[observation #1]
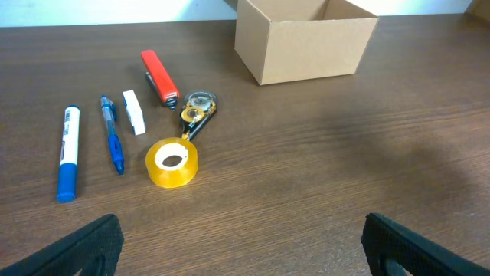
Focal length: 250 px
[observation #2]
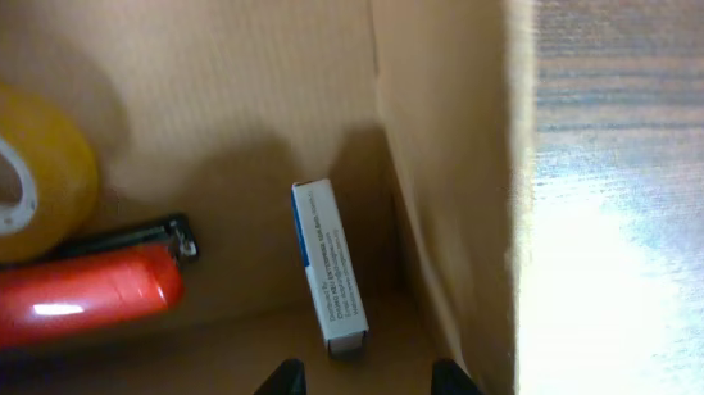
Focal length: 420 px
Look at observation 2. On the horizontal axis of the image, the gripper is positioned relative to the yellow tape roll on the right.
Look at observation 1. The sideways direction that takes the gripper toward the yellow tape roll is left.
